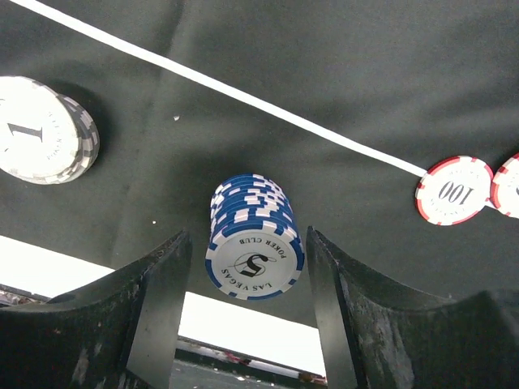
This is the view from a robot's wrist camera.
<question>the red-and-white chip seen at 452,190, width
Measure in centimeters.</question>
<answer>4 centimeters.</answer>
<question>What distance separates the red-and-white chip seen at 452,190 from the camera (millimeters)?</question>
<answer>165 millimeters.</answer>
